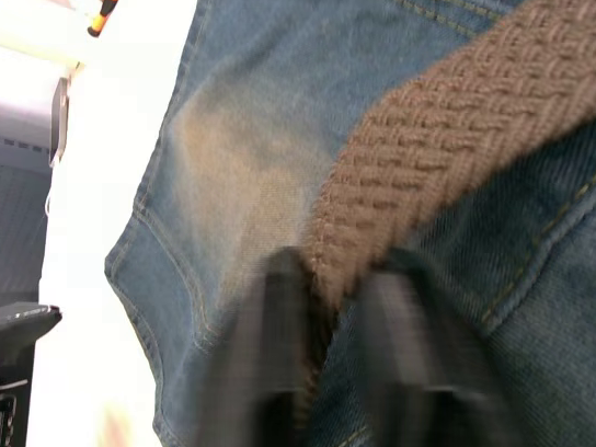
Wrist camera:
Looking from the camera, how much further away is point [482, 8] than point [478, 134]? I need it in inches. Answer in JSON. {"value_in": 1.3}
In the actual world, point [62, 88] is how far from point [168, 264]? I need it in inches. Answer in JSON. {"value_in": 27.4}
how far away is point [284, 300] from the camera in this shot
I need it in inches. Answer in JSON. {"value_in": 2.7}
I want the one farther from the camera, point [168, 264] or point [62, 88]. Answer in JSON. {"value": "point [62, 88]"}
depth of point [198, 123]
I need it in inches. Answer in JSON. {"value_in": 9.6}
Between point [284, 300] and point [198, 123], what's the distance? I need it in inches. Answer in JSON. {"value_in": 7.7}
